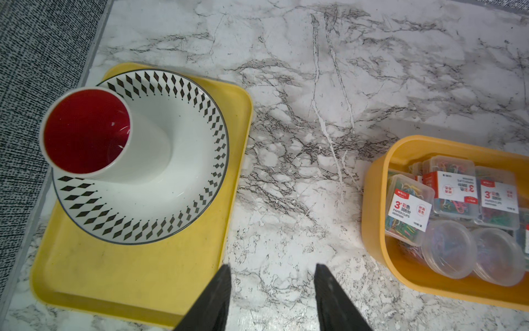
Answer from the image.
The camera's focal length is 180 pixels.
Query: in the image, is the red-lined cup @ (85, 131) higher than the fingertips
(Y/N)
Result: Y.
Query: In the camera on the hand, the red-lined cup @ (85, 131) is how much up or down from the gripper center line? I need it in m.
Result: Shift 0.032 metres up to line up.
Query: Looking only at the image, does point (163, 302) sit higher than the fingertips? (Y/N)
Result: N.
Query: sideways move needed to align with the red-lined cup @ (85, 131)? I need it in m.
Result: Close to 0.198 metres to the left.
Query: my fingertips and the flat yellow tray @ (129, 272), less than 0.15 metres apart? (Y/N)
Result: N.
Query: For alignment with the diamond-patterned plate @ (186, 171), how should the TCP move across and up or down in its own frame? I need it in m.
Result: Move the gripper 0.112 metres to the left and 0.027 metres down.
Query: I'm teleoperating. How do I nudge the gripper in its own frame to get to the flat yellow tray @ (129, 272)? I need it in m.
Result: In the end effector's own frame, reaching the flat yellow tray @ (129, 272) takes a move of 0.177 metres to the left, 0.125 metres down and 0.089 metres forward.
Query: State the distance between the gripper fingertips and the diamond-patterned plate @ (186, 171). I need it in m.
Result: Roughly 0.194 metres.
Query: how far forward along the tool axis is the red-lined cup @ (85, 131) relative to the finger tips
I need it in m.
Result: 0.131 metres forward.
